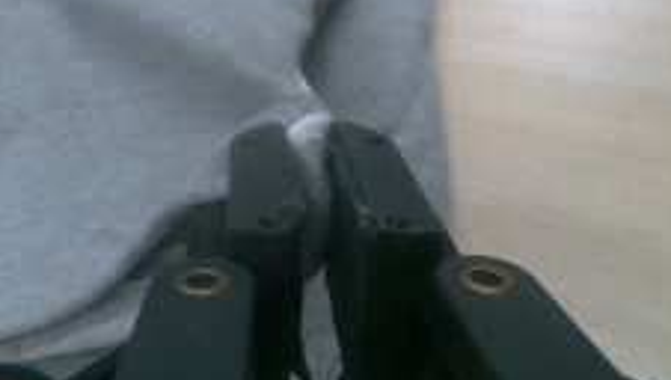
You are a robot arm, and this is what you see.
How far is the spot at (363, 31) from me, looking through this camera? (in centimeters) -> 22.7 cm
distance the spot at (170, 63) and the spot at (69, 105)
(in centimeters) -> 4.2 cm
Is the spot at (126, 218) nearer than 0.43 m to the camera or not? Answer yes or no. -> yes
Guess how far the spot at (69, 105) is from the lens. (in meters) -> 0.223 m
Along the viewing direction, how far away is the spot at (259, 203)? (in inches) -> 3.3 in
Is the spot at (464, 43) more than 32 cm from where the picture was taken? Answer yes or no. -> no
